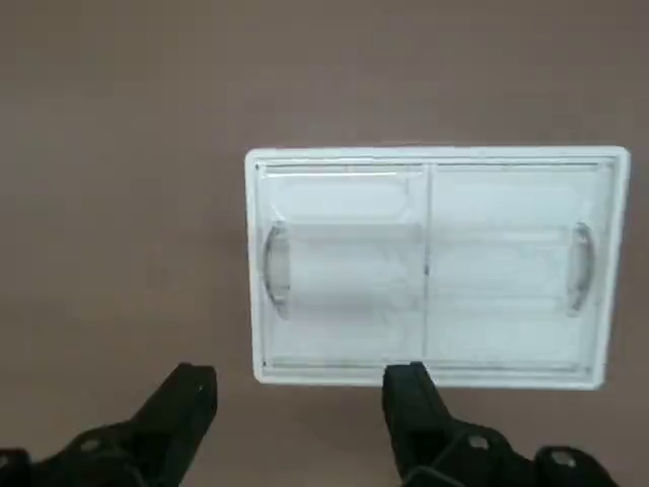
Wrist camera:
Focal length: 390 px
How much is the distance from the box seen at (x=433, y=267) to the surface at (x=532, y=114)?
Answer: 20cm or so.
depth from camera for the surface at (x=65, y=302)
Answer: I'd estimate 51cm.
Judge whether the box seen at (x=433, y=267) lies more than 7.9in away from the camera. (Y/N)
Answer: Y
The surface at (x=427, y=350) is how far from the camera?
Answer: 47cm, roughly.
